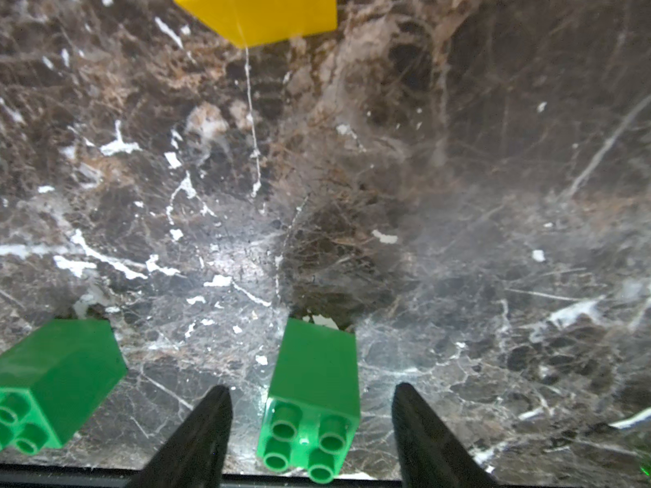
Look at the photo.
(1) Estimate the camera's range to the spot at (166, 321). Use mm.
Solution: approx. 129 mm
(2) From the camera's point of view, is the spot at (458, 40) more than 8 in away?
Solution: no
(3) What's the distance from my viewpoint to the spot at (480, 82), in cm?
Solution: approx. 8.8 cm
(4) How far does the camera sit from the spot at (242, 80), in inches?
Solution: approx. 3.5 in
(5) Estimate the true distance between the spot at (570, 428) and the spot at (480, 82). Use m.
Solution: approx. 0.158 m
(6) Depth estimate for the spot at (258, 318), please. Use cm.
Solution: approx. 12.5 cm
